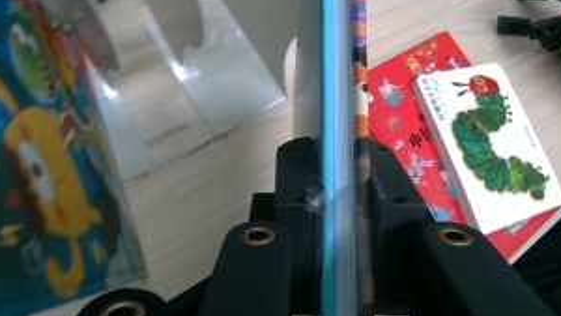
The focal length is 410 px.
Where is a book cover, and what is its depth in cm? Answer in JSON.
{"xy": [492, 154], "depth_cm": 43.9}
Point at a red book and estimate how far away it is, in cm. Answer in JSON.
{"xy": [399, 128], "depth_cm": 43.1}
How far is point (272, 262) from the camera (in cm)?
6.6
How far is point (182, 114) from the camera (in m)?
0.376
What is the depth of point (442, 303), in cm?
6.2
